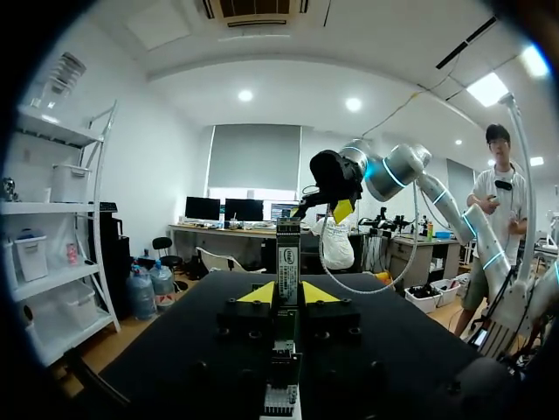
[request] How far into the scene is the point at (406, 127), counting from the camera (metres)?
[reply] ~2.35 meters
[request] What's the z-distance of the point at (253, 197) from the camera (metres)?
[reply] ~3.10 meters
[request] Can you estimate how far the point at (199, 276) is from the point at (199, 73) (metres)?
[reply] ~2.66 meters
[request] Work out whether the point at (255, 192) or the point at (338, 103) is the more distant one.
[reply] the point at (255, 192)
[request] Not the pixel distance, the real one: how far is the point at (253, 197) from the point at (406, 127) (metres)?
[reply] ~2.91 meters
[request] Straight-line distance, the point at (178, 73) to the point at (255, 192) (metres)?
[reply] ~2.25 meters
